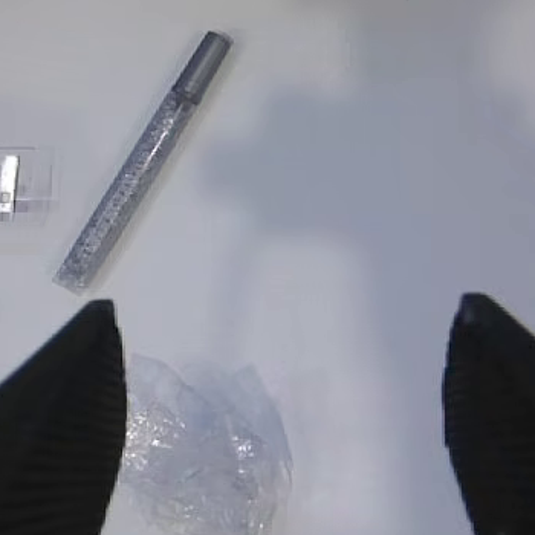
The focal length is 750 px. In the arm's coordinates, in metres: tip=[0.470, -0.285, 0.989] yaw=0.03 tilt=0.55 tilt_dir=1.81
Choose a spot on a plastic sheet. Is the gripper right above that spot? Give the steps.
Plastic sheet: at (201, 456)
Where the gripper would land: (332, 272)
Gap right in the picture ≈ -0.055 m
Gap up in the picture ≈ -0.075 m
Picture right, in the arm's axes = (cos(yaw), sin(yaw)) = (cos(0.03), sin(0.03)) = (1.000, 0.030)
Picture up, in the arm's axes = (-sin(yaw), cos(yaw)) = (-0.030, 1.000)
Move = gap right × picture right + gap up × picture up = -0.055 × (1.000, 0.030) + (-0.075) × (-0.030, 1.000) = (-0.053, -0.077) m
Target = tip + move = (0.470, -0.285) + (-0.053, -0.077) = (0.417, -0.362) m
Distance to move = √((-0.053)² + (-0.077)²) = 0.093 m
Lined up (within 0.02 m)? 0.093 ≥ 0.02, so no
